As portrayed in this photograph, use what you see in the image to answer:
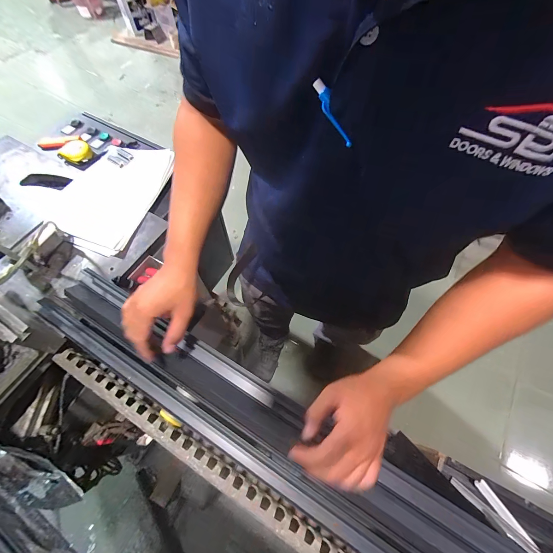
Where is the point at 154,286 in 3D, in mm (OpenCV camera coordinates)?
(-184, 15, 415)

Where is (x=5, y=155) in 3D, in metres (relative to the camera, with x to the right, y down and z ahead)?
(-0.737, -0.330, 0.752)

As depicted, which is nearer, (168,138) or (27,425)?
(27,425)

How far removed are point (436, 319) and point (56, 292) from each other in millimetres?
677

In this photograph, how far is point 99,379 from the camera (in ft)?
1.63

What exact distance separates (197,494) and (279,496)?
574 mm

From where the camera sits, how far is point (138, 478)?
3.827ft

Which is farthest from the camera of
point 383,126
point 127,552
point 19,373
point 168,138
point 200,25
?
point 168,138

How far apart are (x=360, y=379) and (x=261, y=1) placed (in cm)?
41.1

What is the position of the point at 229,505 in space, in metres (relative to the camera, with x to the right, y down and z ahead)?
(-0.199, 0.973, 1.172)

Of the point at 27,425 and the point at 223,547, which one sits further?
the point at 223,547

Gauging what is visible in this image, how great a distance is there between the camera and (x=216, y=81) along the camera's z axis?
264 mm

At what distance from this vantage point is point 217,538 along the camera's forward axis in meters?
1.13

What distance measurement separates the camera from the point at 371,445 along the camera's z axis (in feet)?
1.12

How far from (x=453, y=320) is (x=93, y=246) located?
74.7 cm

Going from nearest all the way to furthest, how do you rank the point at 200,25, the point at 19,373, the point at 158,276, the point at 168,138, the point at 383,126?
the point at 383,126, the point at 200,25, the point at 158,276, the point at 19,373, the point at 168,138

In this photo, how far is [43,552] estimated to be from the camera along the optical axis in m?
0.38

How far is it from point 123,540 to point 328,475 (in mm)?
1305

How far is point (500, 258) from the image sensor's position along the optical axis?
334 mm

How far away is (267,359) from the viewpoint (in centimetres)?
133.2

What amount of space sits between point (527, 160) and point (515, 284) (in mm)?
189

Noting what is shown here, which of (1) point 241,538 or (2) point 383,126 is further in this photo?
(1) point 241,538

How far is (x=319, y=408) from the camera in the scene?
37.6cm
